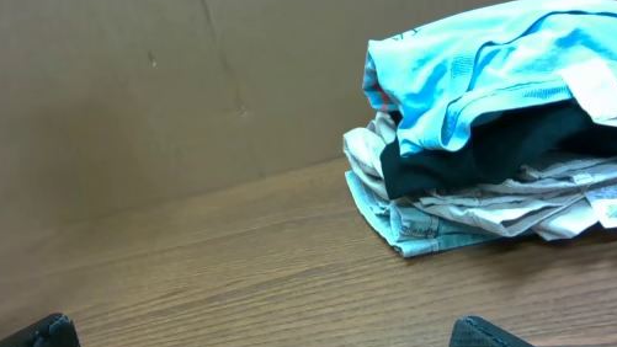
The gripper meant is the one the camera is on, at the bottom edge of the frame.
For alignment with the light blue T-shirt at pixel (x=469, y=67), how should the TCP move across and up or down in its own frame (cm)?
Lining up the fingers on the light blue T-shirt means moving them 16.2 centimetres to the right and 3.0 centimetres up.
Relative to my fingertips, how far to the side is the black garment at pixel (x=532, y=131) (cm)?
The left/right gap between the gripper fingers and the black garment at pixel (x=532, y=131) measures 19.6 centimetres to the right.
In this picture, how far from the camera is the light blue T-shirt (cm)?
As far as I can tell, the light blue T-shirt is 31.4 centimetres from the camera.
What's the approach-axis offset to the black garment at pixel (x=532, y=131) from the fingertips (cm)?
The approach depth from the fingertips to the black garment at pixel (x=532, y=131) is about 21.0 centimetres.
